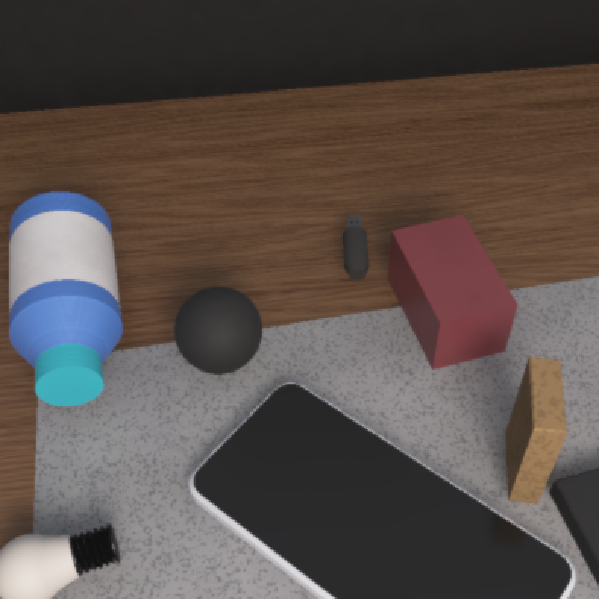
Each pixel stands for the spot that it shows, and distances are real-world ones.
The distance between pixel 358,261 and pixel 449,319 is 7.8 cm.
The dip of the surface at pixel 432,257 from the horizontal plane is 0 deg.
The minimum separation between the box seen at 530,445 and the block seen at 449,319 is 4.3 cm.
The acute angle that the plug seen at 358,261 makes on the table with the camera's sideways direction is 90 deg.
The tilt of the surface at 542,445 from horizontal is 90 deg.
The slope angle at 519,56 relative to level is 90 deg.
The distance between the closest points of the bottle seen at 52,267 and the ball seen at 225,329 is 2.6 cm.
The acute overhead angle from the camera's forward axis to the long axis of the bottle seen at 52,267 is 12 deg.
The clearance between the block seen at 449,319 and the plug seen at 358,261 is 1.1 cm.
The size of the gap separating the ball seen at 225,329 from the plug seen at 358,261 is 6.4 cm.
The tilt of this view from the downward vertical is 41 deg.
